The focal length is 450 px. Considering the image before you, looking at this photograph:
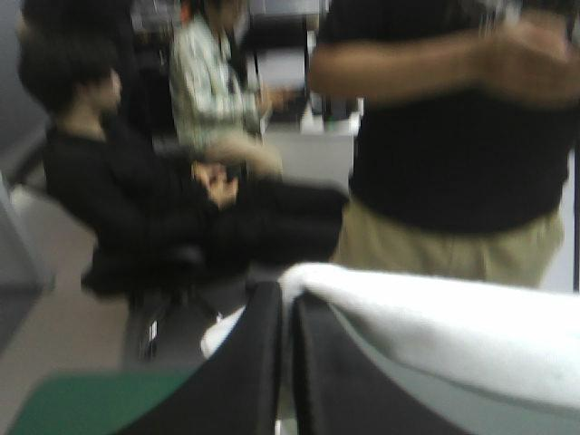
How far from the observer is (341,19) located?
2.042 feet

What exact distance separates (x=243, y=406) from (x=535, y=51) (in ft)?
1.653

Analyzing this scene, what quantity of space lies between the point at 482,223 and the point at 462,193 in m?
0.065

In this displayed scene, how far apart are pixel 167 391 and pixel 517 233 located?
58.1 centimetres

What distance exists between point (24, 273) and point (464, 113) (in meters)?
2.136

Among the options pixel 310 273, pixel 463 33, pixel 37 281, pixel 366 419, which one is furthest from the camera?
pixel 37 281

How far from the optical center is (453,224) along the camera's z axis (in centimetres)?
72.6

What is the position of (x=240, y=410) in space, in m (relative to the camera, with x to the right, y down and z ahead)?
(-0.006, 0.030, 0.064)

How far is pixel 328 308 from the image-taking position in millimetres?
99

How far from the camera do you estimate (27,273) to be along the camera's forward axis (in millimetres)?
2110

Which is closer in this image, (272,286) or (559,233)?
(272,286)

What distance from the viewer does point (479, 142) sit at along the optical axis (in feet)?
2.148

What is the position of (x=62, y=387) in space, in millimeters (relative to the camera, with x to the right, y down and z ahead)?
(-303, 261, 614)

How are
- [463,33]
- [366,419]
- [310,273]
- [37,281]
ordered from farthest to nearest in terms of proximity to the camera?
1. [37,281]
2. [463,33]
3. [310,273]
4. [366,419]

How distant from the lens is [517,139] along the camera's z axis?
2.126 feet

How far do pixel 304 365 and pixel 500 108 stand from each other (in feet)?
2.080

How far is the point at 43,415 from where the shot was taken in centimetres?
57.8

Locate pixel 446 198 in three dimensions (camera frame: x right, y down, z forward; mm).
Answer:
(252, 6, 709)

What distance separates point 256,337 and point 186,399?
0.072 feet

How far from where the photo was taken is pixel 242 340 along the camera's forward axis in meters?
0.086

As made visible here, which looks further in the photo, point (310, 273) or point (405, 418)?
point (310, 273)

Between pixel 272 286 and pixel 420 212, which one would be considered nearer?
pixel 272 286

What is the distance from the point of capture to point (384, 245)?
78.1cm
